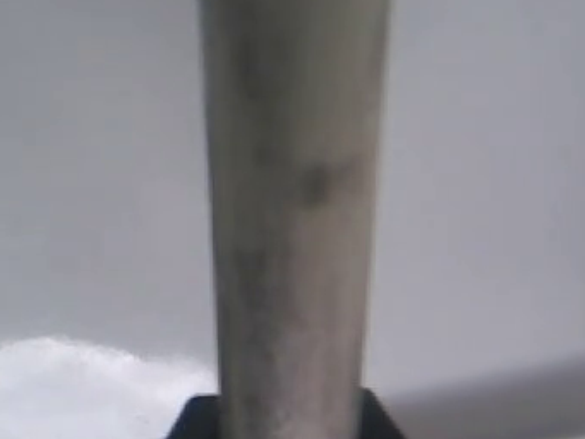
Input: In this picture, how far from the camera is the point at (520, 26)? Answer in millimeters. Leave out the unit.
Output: 144
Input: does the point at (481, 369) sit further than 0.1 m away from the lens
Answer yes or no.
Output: yes
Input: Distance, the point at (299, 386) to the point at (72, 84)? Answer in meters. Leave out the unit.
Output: 0.070
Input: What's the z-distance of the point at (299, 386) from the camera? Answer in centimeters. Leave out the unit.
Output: 7.9
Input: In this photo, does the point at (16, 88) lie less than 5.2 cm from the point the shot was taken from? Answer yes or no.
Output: no
